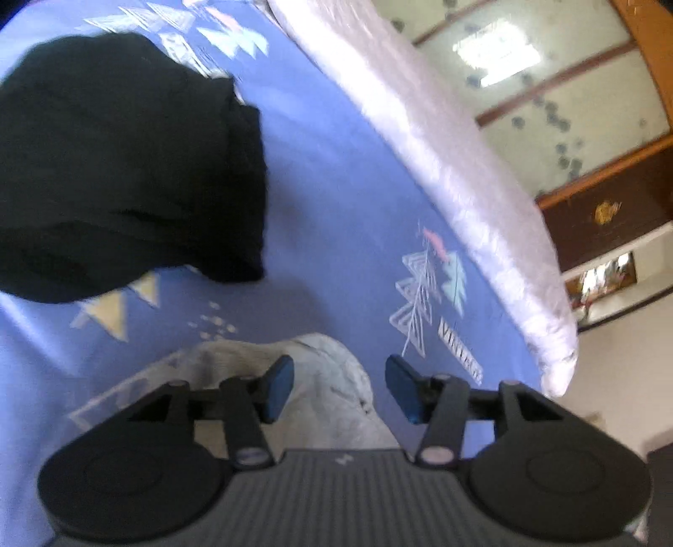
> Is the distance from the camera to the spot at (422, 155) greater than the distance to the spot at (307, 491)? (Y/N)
Y
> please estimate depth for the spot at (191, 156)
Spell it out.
nineteen centimetres
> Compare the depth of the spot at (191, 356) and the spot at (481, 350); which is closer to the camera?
the spot at (191, 356)
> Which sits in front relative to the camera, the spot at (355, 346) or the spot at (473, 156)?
the spot at (355, 346)
